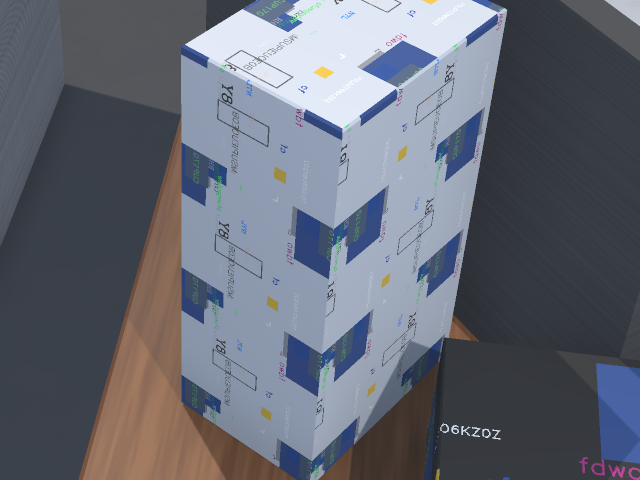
> At what distance from the camera does the box at (326, 211) appear (mm)? Tell me briefly.
Looks like 444 millimetres.
> What is the Euclidean distance between the point at (452, 479) and the box at (326, 211) (mm)? Tell me briefly.
100 millimetres
> Which one is more in the foreground, the point at (308, 213) or the point at (34, 253)? Answer in a sentence.
It looks like the point at (308, 213) is nearer.
